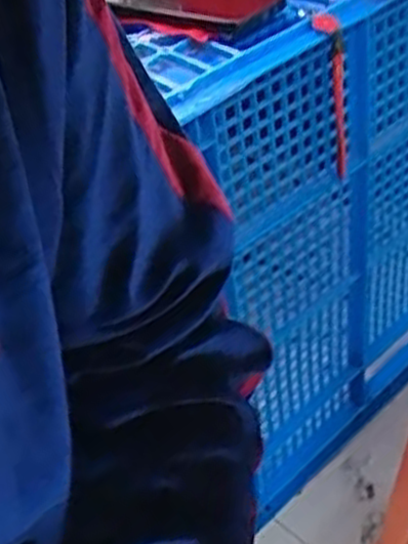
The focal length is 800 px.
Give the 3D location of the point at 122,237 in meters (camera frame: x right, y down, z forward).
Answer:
(-0.032, -0.014, 0.323)

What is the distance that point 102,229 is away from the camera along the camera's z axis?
0.312 m

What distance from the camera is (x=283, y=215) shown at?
0.721 metres

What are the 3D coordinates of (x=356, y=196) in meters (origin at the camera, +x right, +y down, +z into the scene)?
(0.147, -0.073, 0.769)

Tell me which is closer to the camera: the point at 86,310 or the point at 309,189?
the point at 86,310

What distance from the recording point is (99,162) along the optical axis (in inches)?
11.90

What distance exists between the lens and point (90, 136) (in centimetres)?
29.4

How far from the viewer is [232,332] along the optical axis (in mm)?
393

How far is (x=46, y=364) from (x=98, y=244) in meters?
0.050

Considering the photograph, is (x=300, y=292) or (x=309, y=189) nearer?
(x=309, y=189)

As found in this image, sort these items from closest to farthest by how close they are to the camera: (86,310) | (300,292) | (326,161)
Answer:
(86,310), (326,161), (300,292)

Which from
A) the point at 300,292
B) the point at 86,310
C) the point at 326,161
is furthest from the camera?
the point at 300,292

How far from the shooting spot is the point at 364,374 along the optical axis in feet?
3.120

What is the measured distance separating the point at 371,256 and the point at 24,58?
62.2 cm

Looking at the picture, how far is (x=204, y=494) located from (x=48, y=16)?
0.197 meters

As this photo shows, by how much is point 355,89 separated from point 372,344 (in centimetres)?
35.5

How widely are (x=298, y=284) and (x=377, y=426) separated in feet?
0.989

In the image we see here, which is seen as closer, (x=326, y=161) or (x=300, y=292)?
(x=326, y=161)

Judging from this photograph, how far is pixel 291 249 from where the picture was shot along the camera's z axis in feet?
2.481

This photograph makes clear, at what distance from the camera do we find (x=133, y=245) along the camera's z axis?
33.0 centimetres

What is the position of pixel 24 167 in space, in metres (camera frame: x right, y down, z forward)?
(-0.058, -0.034, 0.264)

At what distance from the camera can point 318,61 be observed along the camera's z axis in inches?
25.47

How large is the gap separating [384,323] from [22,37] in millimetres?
759
